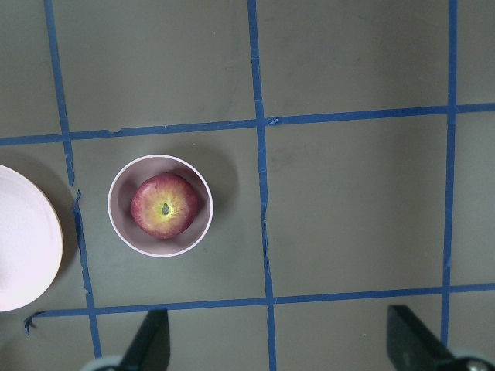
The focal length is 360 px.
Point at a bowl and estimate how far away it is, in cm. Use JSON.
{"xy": [147, 166], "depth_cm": 42.7}
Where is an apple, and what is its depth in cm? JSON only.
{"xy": [164, 204], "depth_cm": 39.3}
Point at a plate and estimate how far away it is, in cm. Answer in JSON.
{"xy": [32, 243], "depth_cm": 46.8}
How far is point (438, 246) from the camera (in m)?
0.469
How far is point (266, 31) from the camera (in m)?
0.426
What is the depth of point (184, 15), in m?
0.423
